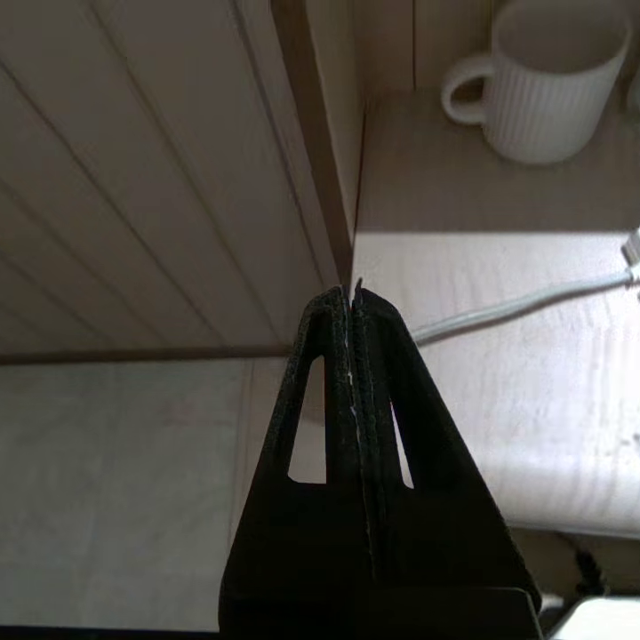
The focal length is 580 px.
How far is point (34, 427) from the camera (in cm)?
119.4
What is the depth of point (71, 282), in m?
0.889
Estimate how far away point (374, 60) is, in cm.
46.1
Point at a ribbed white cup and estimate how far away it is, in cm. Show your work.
Pixel: (548, 68)
Edge pixels: (491, 32), (601, 112)
Size in the image = sqrt((601 - 491)**2 + (112 - 32)**2) = 136 px
Physical size ~ 9.6 cm
Distance = focal length * physical size / size in the image = 580 * 9.6 / 136 = 40.9 cm
